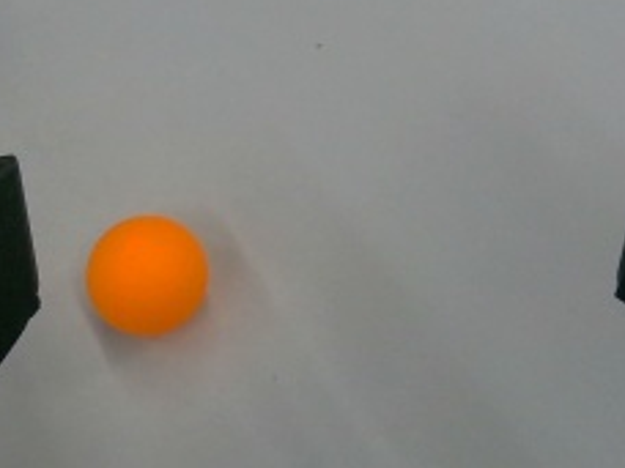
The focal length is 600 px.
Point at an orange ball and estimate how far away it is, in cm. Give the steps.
Position in the image: (149, 261)
Edge pixels: (104, 318), (190, 233)
Size in pixels = sqrt((190 - 104)^2 + (318 - 233)^2) = 121 px
Physical size ≈ 3.8 cm
Depth = focal length * physical size / size in pixels = 600 * 3.8 / 121 = 18.8 cm
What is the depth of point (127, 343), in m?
0.21
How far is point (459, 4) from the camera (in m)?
0.29
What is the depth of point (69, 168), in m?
0.24
